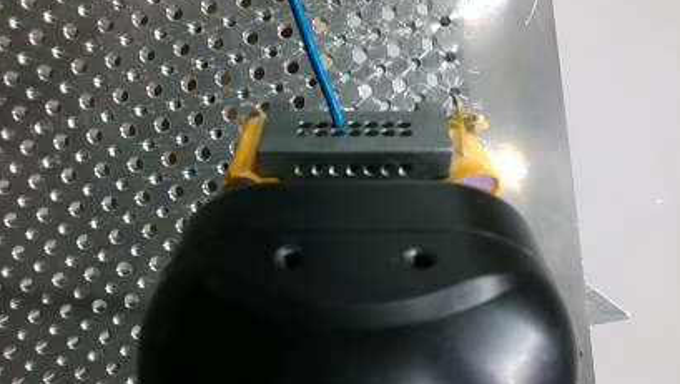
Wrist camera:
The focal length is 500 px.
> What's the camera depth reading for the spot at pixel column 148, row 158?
That's 29.2 centimetres.
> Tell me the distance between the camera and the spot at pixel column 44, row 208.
Close to 29.5 centimetres.
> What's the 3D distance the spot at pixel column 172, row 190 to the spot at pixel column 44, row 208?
roughly 7.7 centimetres
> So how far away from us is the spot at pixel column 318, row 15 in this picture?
Depth: 28.5 centimetres.
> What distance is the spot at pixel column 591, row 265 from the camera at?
Looks like 31.9 centimetres.
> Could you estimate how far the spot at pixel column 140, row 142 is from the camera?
29.1 centimetres from the camera.
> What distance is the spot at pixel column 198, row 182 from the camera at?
Maybe 29.4 centimetres.
